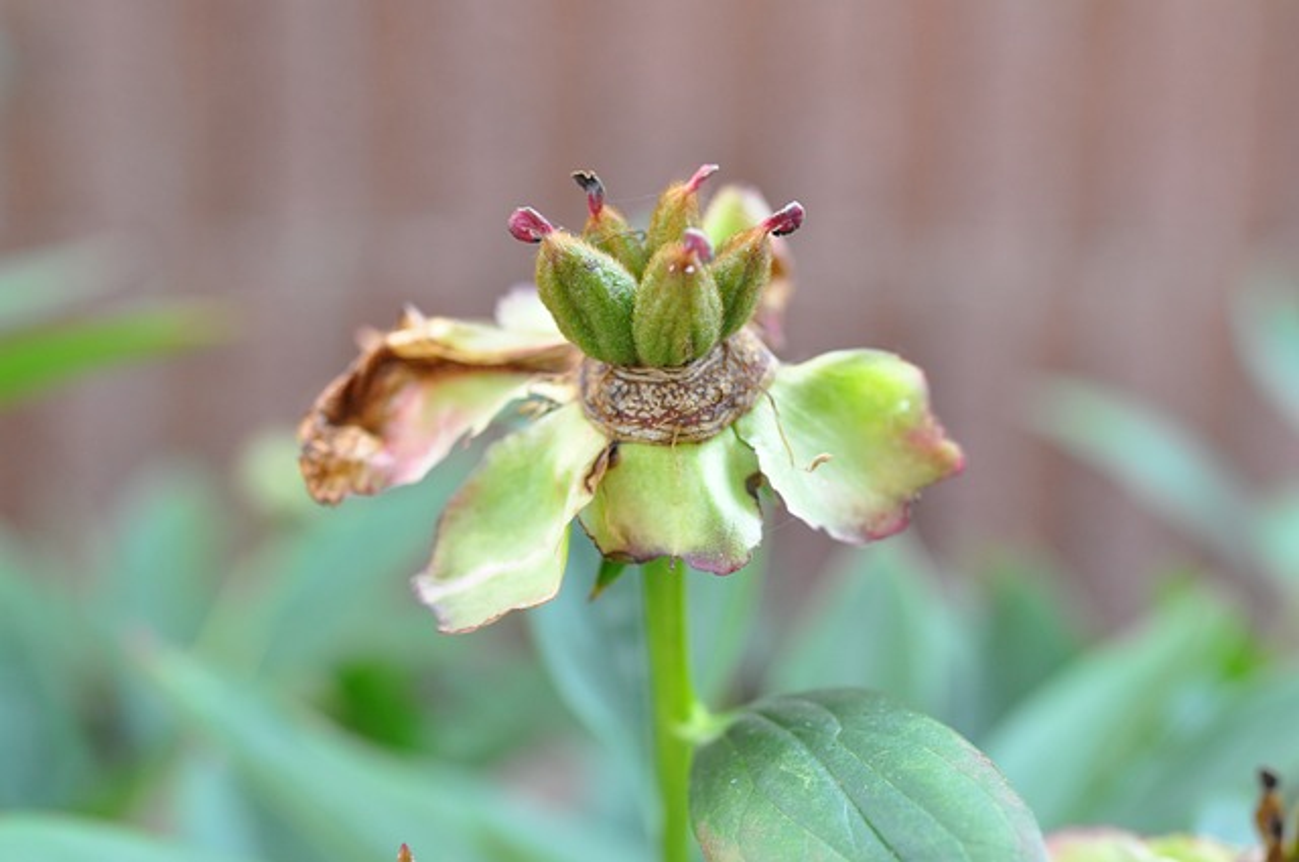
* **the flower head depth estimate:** 25.1 cm
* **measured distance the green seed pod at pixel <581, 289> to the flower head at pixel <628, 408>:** 1.5 cm
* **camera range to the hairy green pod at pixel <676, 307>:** 24.1 cm
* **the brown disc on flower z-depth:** 25.0 cm
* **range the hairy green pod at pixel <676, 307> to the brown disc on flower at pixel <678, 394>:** 1.2 cm
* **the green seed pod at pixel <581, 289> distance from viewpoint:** 24.3 cm
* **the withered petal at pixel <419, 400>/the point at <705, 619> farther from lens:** the point at <705, 619>
